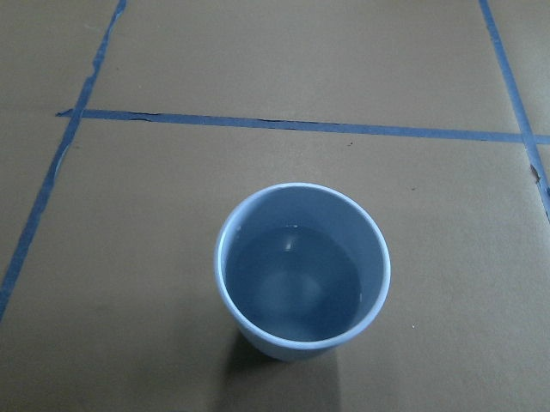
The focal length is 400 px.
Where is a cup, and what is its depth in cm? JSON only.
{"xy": [302, 257], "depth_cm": 25.6}
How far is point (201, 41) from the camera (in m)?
0.403
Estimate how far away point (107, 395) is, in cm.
24.2
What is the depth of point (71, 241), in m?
0.291
